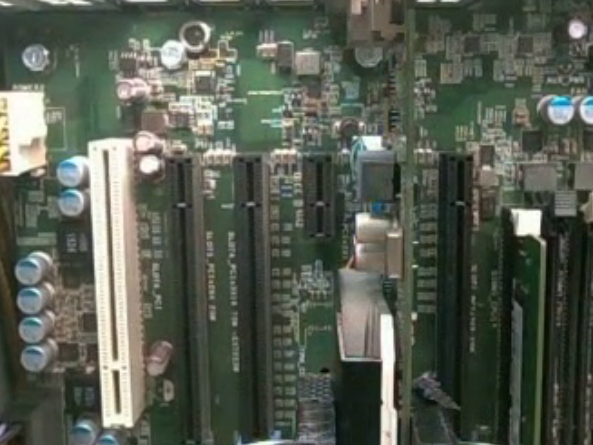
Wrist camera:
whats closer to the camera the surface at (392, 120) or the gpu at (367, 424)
The gpu at (367, 424).
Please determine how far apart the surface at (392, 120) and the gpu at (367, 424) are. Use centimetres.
11.1 centimetres.
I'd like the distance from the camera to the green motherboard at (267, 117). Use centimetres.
21.6 centimetres.
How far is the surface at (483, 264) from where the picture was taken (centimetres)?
21.9 centimetres.
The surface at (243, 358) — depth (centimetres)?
22.7 centimetres.
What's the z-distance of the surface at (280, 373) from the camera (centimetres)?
22.9 centimetres.
